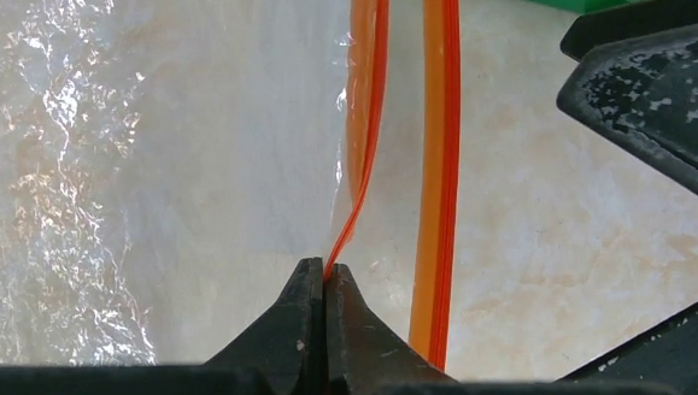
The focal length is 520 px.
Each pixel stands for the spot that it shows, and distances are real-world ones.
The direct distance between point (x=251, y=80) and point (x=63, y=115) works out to 9.4cm.
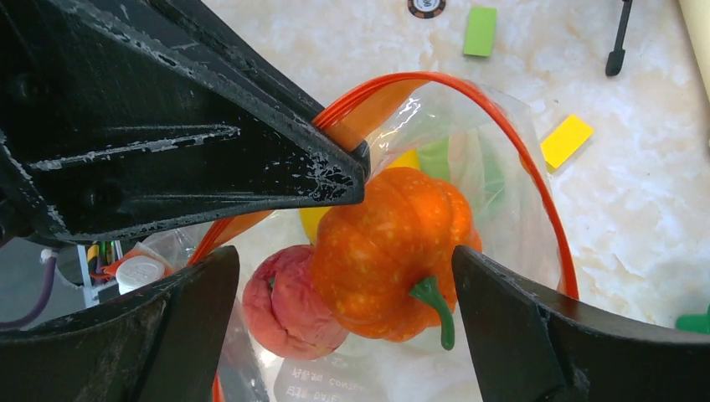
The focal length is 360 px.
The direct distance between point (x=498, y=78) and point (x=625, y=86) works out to 11.3cm.
